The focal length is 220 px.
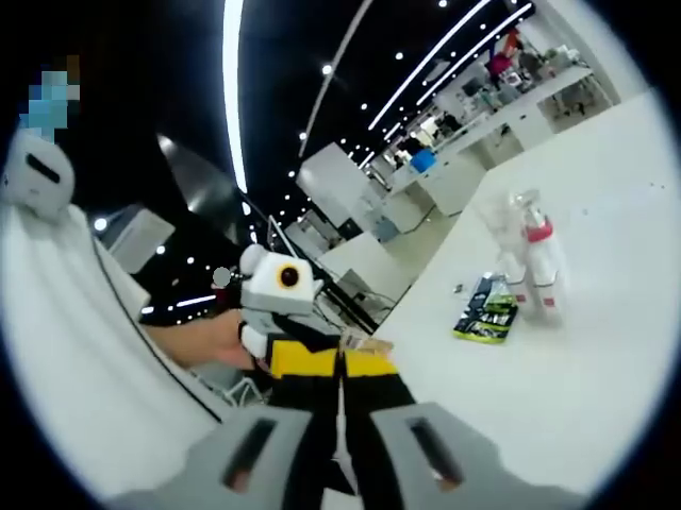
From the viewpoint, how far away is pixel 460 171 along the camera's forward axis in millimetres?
2235

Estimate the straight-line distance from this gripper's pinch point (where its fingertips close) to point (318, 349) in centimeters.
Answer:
7.9

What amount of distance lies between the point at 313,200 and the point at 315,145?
1287 millimetres

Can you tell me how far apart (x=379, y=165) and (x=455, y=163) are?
2.91m

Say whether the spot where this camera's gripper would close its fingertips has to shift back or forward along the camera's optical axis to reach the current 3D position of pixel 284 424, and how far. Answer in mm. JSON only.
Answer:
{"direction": "back", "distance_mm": 77}

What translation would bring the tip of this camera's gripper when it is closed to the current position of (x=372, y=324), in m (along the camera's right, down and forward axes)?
(0.115, 0.245, 0.755)

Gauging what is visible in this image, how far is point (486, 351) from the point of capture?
253 mm

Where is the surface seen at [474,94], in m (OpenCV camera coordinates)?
(2.987, -3.595, 3.421)

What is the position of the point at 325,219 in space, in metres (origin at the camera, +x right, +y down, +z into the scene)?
(-0.400, -0.764, 5.145)

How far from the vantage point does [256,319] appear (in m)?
0.19

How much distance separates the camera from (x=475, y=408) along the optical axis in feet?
0.62

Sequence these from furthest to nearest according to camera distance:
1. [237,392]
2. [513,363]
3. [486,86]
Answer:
[486,86] → [237,392] → [513,363]

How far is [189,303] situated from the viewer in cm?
404.1

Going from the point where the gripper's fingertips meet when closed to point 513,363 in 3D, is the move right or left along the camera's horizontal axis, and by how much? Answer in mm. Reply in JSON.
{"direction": "right", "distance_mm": 210}

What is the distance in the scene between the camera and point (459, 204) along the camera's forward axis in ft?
8.48

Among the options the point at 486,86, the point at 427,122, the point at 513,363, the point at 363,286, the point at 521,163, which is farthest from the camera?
the point at 427,122

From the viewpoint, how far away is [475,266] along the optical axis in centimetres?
44.6

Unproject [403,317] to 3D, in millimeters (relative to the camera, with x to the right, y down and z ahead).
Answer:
(153, 162, 522)

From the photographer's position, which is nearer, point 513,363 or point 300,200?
point 513,363

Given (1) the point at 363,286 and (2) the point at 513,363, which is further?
(1) the point at 363,286

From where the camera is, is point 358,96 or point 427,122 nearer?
point 358,96

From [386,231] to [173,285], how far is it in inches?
187.29

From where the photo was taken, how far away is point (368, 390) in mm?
72

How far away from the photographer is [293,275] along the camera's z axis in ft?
0.76

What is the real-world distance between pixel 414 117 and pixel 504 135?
7.642ft

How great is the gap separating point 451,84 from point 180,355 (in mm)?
6382

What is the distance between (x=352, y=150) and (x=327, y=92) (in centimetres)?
192.5
